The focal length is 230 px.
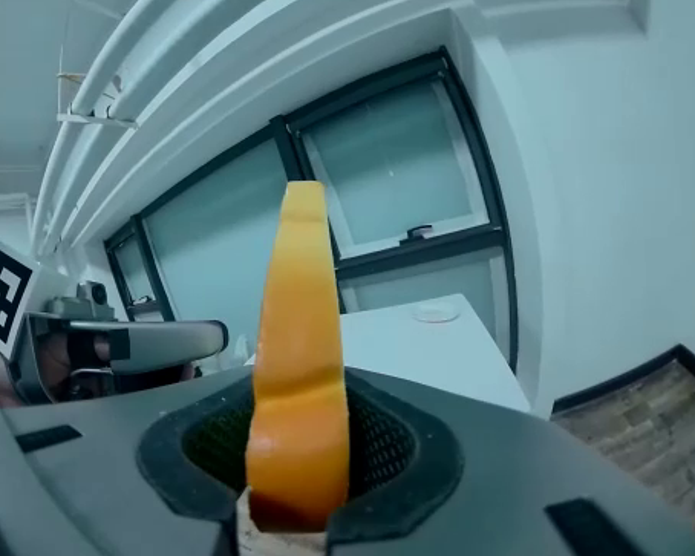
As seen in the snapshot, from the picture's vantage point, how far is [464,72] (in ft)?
2.377

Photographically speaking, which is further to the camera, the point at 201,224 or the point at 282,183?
the point at 201,224

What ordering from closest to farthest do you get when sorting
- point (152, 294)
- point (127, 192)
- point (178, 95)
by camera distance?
1. point (178, 95)
2. point (127, 192)
3. point (152, 294)

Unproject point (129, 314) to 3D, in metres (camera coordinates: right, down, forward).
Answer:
(-2.498, 0.495, 1.967)

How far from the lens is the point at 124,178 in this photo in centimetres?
109.8

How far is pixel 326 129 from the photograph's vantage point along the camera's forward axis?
41.56 inches

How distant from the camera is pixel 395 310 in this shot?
3.041ft

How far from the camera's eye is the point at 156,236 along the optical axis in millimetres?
1577

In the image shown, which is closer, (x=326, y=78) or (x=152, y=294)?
(x=326, y=78)

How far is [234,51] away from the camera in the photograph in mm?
641

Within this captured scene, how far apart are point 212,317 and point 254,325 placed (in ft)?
1.442

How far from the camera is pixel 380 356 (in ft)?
2.202

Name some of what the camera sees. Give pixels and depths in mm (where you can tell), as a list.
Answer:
- plate (435, 314): 792 mm
- bread (300, 360)

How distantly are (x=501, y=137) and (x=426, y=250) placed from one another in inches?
22.38

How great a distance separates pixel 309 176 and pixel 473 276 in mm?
974

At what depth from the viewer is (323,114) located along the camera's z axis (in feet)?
3.175

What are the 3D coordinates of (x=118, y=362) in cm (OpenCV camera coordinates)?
(-13.1, 5.4, 9.3)

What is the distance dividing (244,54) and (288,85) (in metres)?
0.269
